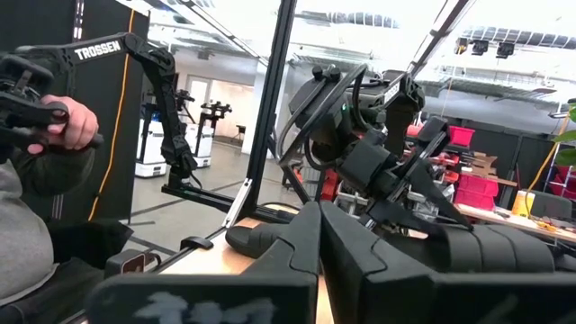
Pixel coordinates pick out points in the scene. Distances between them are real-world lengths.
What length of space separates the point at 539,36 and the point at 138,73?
3.876 meters

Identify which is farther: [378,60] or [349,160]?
[378,60]

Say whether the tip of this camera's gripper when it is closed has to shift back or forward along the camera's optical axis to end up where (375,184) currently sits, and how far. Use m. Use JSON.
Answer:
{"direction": "forward", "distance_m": 0.208}

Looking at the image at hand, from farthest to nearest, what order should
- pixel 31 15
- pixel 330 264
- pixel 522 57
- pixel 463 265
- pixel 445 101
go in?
pixel 445 101, pixel 522 57, pixel 31 15, pixel 463 265, pixel 330 264

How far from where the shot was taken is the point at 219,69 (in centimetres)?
467.5

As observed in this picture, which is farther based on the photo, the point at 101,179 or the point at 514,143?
the point at 514,143

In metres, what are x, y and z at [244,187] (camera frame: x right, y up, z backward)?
(-0.118, -0.064, -0.766)

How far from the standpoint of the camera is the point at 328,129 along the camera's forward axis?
0.337 metres

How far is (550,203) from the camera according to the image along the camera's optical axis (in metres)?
2.044

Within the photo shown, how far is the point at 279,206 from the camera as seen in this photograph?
0.881 metres

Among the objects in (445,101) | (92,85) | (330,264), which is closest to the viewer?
(330,264)

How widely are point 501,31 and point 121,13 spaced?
11.870 feet

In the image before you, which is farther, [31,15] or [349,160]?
[31,15]

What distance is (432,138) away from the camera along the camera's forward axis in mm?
319

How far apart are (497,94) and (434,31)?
75.66 inches

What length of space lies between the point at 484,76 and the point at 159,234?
4.231 metres

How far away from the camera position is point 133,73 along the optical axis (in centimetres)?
210.9

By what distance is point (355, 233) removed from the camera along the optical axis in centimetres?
7.7

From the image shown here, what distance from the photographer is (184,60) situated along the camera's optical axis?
4.737m

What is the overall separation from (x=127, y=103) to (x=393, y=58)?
11.029 ft

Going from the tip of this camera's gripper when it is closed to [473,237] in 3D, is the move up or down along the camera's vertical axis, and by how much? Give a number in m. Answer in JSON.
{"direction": "down", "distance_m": 0.058}

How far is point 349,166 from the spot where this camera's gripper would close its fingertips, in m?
0.219

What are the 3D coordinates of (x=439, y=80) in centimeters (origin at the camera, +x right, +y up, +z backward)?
(208.0, 114.4, -400.4)

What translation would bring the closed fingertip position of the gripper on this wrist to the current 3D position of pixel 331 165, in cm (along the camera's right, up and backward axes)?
(4.2, 1.6, -25.3)

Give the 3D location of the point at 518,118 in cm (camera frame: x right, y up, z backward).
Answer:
(303.2, 59.2, -380.7)

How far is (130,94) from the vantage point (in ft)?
6.960

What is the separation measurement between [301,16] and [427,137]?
12.344 feet
